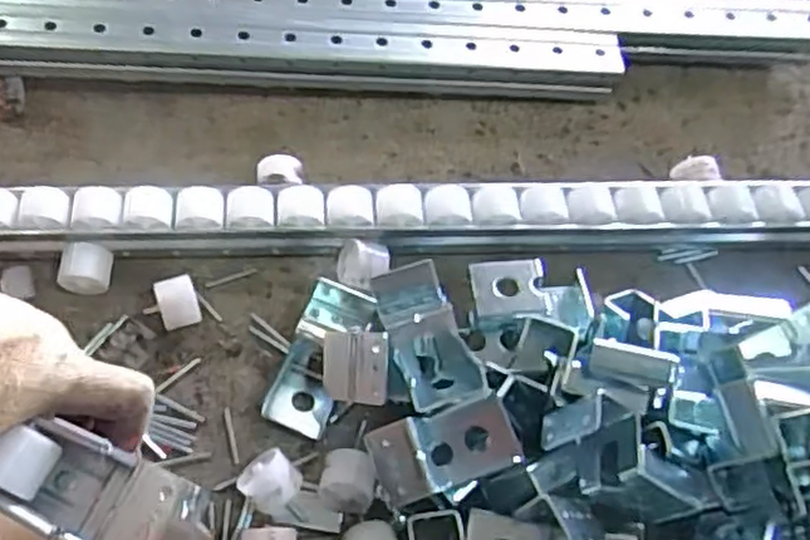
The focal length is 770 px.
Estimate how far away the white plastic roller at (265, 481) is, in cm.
48.9
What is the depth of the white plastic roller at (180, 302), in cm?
53.6
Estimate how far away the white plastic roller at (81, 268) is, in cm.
54.4
